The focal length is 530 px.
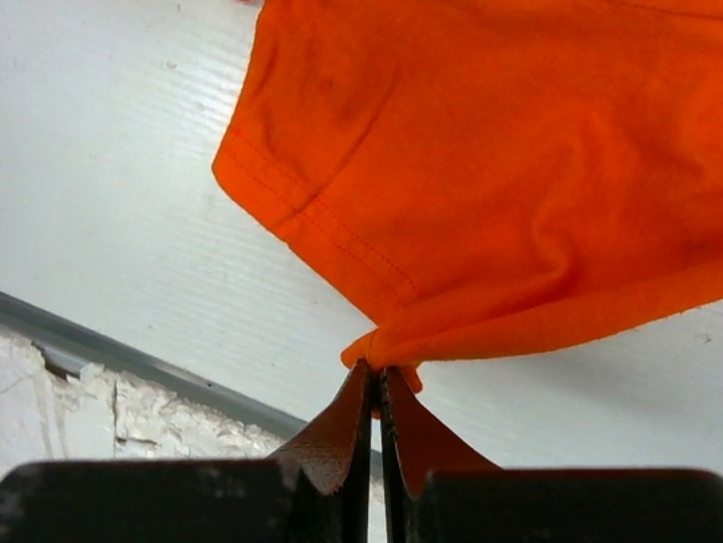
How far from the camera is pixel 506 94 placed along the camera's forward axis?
0.149 metres

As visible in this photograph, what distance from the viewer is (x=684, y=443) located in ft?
0.561

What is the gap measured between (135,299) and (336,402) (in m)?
0.145

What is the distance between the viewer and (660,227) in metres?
0.146

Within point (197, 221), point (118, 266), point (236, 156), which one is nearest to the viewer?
point (236, 156)

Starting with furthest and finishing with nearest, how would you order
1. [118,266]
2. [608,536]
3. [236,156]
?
1. [118,266]
2. [236,156]
3. [608,536]

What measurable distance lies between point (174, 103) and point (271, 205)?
0.048 m

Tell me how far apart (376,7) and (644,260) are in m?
0.106

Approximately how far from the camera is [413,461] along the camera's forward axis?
0.258ft

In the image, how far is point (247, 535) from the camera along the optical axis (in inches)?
1.21

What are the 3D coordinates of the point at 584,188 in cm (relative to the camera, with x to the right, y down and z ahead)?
(6.4, -2.4, 14.9)

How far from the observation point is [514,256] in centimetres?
16.2

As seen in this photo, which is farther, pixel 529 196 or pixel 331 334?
pixel 331 334

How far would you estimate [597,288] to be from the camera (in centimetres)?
15.7

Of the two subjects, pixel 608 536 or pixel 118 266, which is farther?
pixel 118 266

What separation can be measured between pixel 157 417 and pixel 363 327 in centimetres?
11.3

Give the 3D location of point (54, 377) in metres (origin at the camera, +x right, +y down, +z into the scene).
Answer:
(-0.144, 0.050, 0.249)

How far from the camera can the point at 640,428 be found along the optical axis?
174 millimetres

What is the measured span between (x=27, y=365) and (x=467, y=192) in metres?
0.220

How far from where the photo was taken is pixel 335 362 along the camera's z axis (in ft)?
0.669

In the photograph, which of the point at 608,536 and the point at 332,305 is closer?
the point at 608,536

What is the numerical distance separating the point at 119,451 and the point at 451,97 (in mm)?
223

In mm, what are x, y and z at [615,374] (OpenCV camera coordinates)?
(84, 34, 170)
